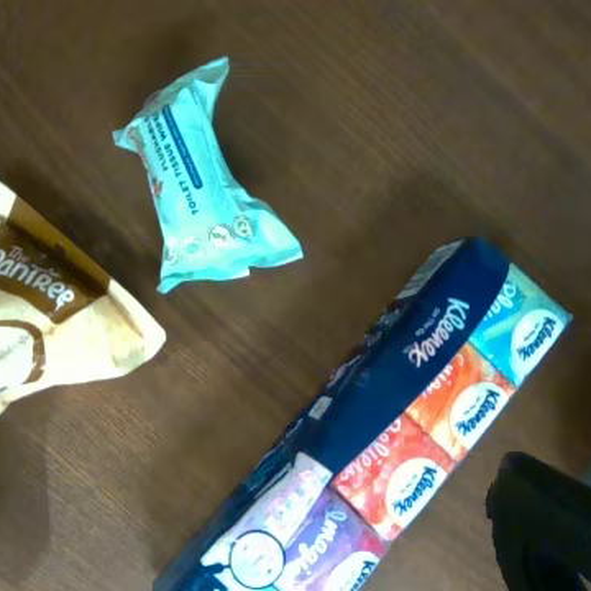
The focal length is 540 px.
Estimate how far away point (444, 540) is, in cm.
33.1
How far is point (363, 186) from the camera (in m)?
0.35
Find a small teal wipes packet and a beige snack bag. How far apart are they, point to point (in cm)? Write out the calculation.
Small teal wipes packet: pixel (224, 230), depth ≈ 28.2 cm
Beige snack bag: pixel (41, 327), depth ≈ 27.1 cm
Difference across the image ≈ 10.5 cm
Depth difference = 28.2 − 27.1 = 1.1 cm
Total distance = √(difference across the image² + depth difference²) = √(10.5² + 1.1²) = 10.6 cm
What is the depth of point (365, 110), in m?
0.35
